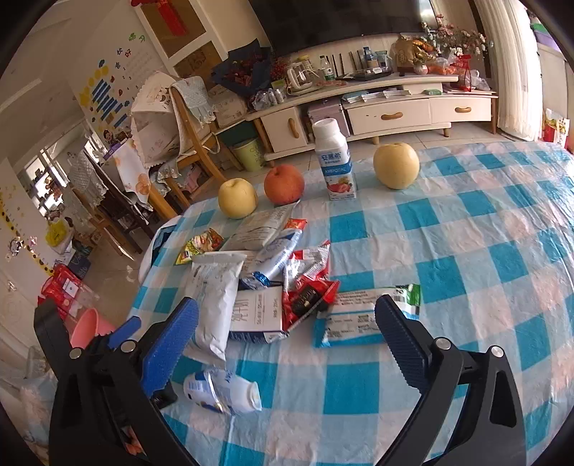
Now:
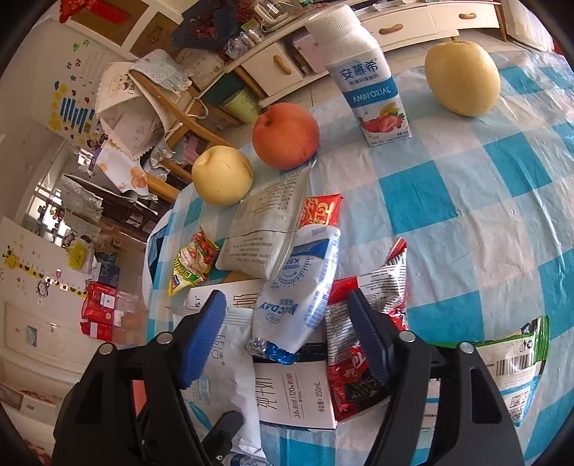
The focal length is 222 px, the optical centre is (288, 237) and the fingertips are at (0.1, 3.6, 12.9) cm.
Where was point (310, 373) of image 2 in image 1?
[273, 294]
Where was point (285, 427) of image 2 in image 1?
[247, 339]
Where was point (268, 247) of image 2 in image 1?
[266, 233]
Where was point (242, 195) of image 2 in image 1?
[247, 214]
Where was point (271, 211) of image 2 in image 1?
[270, 219]
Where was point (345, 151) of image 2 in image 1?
[315, 201]
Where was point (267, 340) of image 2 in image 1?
[254, 271]
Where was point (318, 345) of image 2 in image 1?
[278, 282]
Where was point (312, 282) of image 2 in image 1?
[282, 247]
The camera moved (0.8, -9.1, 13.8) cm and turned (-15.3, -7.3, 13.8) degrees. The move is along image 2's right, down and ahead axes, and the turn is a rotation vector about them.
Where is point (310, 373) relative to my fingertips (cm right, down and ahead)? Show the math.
Match in image 1: (273, 294)
Lens distortion: too large to triangulate
Estimated depth ≈ 12.0 cm
Right of the camera ≈ 1.4 cm
Down from the camera ≈ 8.6 cm
Offset = (right, down, depth) − fingertips = (1.4, 8.6, 12.0) − (0.1, 3.6, 12.9) = (1.3, 5.0, -0.9) cm
Would closing now pinch that exact spot? no
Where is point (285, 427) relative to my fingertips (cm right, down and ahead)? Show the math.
Match in image 1: (247, 339)
Lens distortion: too large to triangulate
Estimated depth ≈ 11.8 cm
Right of the camera ≈ -0.3 cm
Down from the camera ≈ 14.0 cm
Offset = (right, down, depth) − fingertips = (-0.3, 14.0, 11.8) − (0.1, 3.6, 12.9) = (-0.4, 10.4, -1.1) cm
Would closing now pinch that exact spot? no
